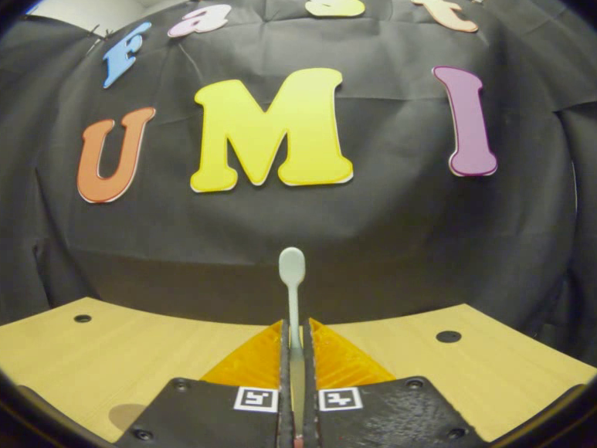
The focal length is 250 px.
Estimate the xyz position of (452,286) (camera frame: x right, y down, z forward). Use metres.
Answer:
(0.356, 0.170, 0.482)

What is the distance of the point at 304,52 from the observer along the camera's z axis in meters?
0.50

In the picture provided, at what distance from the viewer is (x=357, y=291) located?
1.615ft

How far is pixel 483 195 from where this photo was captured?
0.44 meters

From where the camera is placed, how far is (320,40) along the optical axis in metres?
0.50

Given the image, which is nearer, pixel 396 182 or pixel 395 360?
pixel 395 360

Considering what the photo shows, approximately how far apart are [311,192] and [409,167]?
0.693 feet

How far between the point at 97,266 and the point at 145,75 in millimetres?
668

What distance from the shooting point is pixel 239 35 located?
514 millimetres

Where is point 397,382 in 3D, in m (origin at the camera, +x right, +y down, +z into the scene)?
(0.036, 0.067, 0.068)

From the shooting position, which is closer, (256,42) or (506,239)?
(506,239)

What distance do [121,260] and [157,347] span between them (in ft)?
0.86

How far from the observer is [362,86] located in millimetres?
475

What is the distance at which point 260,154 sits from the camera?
50.0cm

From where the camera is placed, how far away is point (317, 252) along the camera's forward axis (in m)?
0.48

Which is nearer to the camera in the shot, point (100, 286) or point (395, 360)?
point (395, 360)

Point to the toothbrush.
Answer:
[293,292]

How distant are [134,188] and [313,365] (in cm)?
60.6
